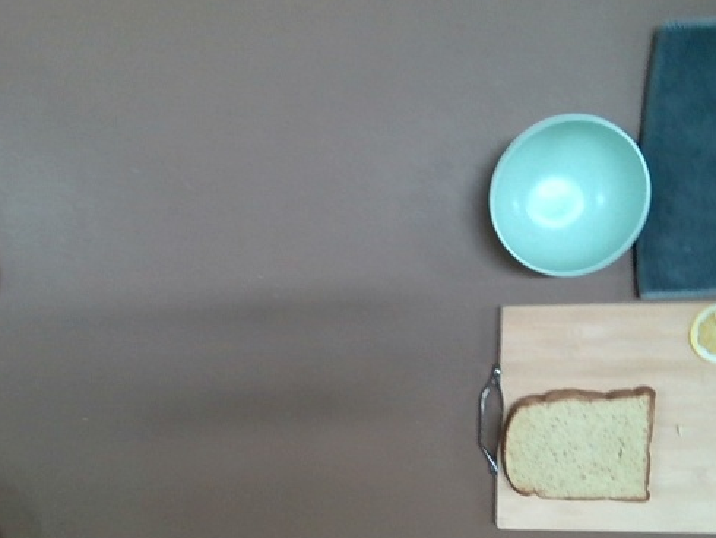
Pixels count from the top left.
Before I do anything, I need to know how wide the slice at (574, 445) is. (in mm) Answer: Around 138 millimetres, I'd say.
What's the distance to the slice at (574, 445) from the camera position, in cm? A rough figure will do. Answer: Close to 55 centimetres.
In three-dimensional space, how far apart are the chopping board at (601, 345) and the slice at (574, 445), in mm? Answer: It comes to 100 millimetres.
